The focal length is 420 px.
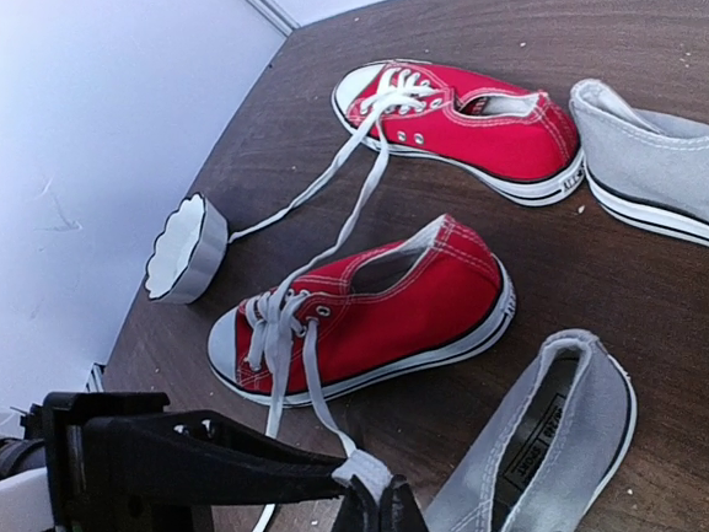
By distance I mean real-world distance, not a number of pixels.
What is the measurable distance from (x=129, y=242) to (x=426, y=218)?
0.553 metres

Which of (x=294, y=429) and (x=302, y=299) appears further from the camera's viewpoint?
(x=294, y=429)

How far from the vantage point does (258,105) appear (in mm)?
604

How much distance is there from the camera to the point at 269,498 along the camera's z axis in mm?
102

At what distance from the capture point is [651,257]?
0.603 ft

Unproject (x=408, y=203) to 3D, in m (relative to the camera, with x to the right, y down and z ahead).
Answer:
(0.041, -0.048, 0.314)

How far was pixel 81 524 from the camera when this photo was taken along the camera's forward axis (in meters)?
0.092

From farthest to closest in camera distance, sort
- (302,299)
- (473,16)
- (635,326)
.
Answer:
(473,16)
(302,299)
(635,326)

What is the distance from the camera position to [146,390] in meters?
0.471

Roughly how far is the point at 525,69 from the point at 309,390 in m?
0.293

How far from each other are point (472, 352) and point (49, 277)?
658mm

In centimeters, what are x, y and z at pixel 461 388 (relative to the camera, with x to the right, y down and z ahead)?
(6.1, 7.1, 22.8)

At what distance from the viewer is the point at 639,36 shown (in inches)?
9.15

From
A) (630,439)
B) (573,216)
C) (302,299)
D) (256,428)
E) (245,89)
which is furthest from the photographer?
(245,89)

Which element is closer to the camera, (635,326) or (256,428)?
(635,326)

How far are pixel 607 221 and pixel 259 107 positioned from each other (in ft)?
1.734

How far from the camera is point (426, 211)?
299mm

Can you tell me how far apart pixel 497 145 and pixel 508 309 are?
0.298 feet

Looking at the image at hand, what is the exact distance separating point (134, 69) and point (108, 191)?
0.672 ft

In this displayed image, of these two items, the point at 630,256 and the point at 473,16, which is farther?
the point at 473,16

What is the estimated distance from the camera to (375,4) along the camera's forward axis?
1.700 feet

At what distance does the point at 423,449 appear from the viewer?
0.743ft

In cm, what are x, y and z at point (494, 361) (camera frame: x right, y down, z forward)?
(7.8, 5.4, 22.2)
